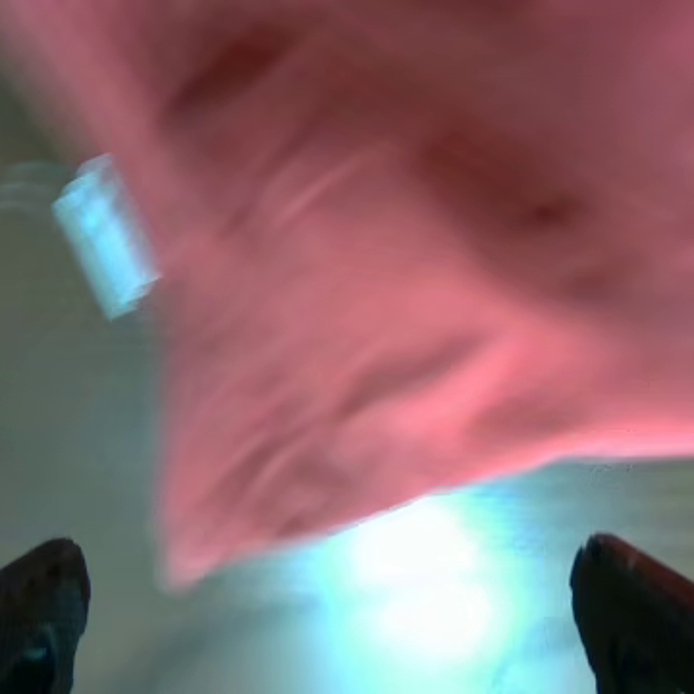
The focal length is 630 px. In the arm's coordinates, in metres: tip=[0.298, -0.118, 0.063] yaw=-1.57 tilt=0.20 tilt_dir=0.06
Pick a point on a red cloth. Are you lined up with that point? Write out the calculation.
Red cloth: pixel (523, 214)
Where the gripper would land: (332, 406)
Offset right in the picture: about 0.045 m
Offset up in the picture: about 0.050 m
Picture right, in the arm's axes = (cos(yaw), sin(yaw)) = (cos(-1.57), sin(-1.57)) = (0.001, -1.000)
Picture up, in the arm's axes = (-sin(yaw), cos(yaw)) = (1.000, 0.001)
Move = offset right * picture right + offset up * picture up = 0.045 * (0.001, -1.000) + 0.050 * (1.000, 0.001) = (0.050, -0.045) m
Goal = tip + move = (0.298, -0.118) + (0.050, -0.045) = (0.348, -0.163) m
Distance to move = sqrt(0.050^2 + (-0.045)^2) = 0.067 m
Lined up (within 0.02 m)? 0.067 >= 0.02, so no
